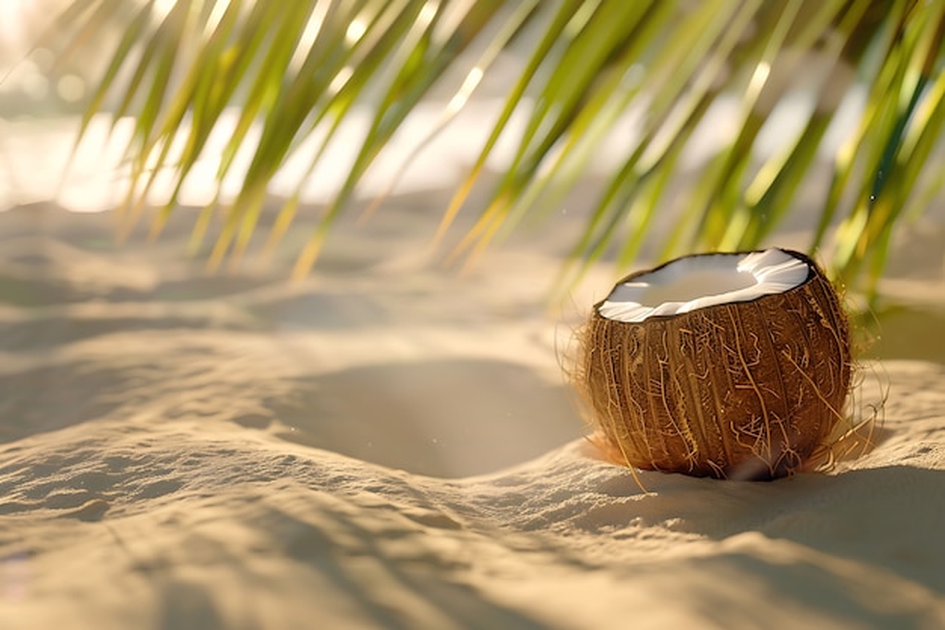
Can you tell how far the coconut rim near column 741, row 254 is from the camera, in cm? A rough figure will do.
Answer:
74 cm
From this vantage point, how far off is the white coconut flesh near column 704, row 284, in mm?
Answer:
729 mm
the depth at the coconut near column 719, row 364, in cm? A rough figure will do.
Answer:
69 cm
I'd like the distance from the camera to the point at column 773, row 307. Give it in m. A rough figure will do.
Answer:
0.69 m
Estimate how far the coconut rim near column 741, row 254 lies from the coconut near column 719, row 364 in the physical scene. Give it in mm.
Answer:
74 mm
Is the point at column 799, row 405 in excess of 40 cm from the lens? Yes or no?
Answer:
Yes
